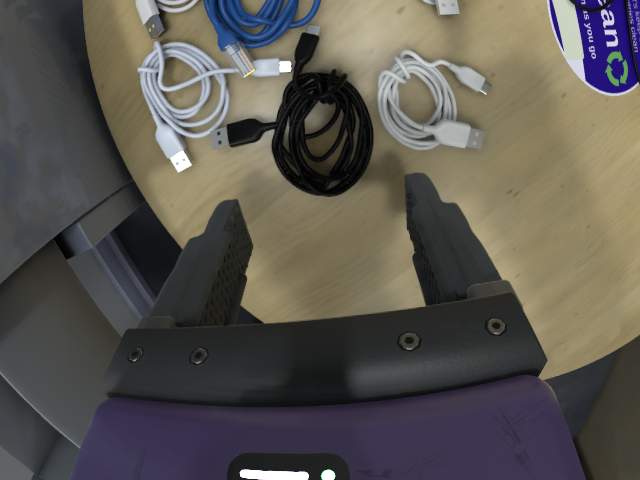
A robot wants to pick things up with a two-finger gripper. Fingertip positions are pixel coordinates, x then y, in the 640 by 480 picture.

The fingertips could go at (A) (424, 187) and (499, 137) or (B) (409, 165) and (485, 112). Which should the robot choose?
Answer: B

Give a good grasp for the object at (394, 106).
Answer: [[392, 44], [464, 161]]

